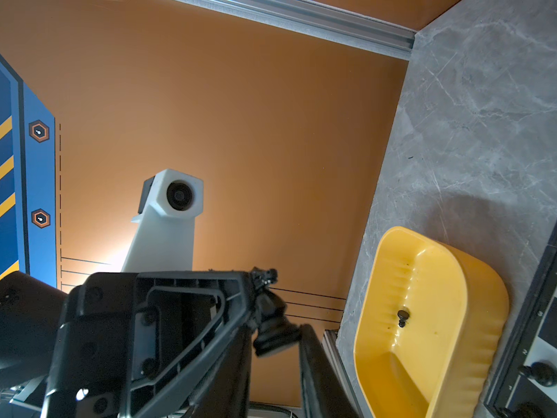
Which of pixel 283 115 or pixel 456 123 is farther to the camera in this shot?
pixel 283 115

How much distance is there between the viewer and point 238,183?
598 mm

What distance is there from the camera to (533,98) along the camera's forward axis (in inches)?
9.99

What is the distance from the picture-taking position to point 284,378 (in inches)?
29.37

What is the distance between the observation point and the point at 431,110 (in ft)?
1.33

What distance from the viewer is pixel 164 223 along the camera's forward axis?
0.17 metres

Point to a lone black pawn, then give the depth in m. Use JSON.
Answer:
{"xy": [402, 318], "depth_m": 0.382}

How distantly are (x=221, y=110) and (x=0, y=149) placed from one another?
51.4 centimetres

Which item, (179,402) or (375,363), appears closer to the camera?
(179,402)

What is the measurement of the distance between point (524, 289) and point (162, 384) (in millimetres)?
325

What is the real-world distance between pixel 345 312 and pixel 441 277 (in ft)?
1.03

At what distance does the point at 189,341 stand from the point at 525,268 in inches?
12.47

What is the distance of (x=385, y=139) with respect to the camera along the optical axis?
1.935ft

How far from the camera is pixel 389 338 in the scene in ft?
1.33

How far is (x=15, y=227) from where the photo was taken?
22.27 inches

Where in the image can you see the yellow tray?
(454, 289)

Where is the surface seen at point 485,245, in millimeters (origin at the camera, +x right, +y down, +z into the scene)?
(244, 39, 282)

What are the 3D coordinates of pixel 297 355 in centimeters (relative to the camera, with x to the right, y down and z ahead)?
(5.8, 41.9, 73.0)

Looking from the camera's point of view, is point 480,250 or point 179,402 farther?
point 480,250
